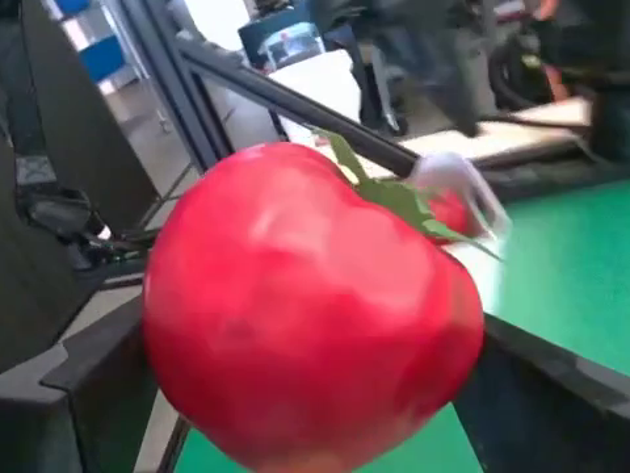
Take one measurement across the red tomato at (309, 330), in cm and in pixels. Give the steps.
Actual span ≈ 6.3 cm
Opposite edges: (167, 222), (427, 420)
Span in pixels = √((427 − 167)² + (420 − 222)²) = 327 px
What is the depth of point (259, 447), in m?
0.079
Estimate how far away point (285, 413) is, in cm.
7.4
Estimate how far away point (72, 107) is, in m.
2.531
